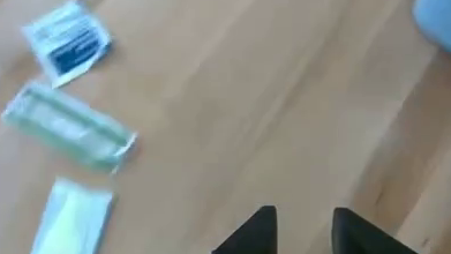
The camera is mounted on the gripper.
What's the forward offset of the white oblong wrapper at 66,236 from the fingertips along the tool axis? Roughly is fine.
~5 in
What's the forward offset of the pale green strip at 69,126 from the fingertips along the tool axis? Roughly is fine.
~6 in
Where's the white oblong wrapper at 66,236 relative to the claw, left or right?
left
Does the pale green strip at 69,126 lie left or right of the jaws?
left
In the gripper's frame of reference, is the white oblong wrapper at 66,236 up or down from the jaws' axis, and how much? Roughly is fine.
down 3 in
